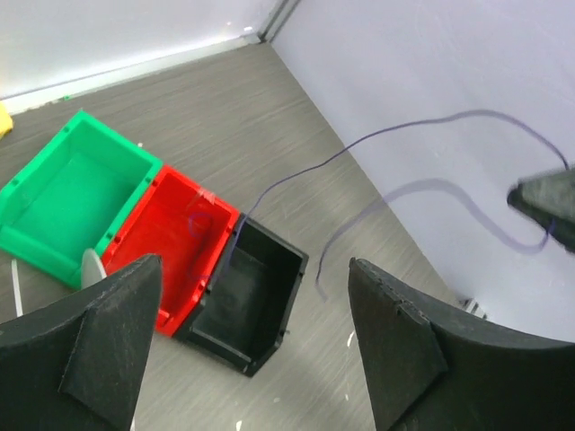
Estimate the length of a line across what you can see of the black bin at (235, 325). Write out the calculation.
Real size ≈ 17.9 cm
Edge pixels: (218, 356), (283, 240)
Size in pixels = √((283 - 218)² + (356 - 240)²) = 133 px
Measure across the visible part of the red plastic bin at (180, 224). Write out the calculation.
Real size ≈ 11.9 cm
Edge pixels: (125, 222), (208, 277)
Size in pixels = √((208 - 125)² + (277 - 222)²) = 100 px
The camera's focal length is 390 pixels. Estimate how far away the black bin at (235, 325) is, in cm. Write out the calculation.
Distance from the camera = focal length × real size / size in pixels = 390 × 17.9 / 133 = 52.5 cm
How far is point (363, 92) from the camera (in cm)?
76.7
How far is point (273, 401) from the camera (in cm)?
54.0
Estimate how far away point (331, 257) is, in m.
0.688
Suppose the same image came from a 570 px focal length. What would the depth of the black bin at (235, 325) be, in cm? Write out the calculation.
Distance from the camera = focal length × real size / size in pixels = 570 × 17.9 / 133 = 76.7 cm
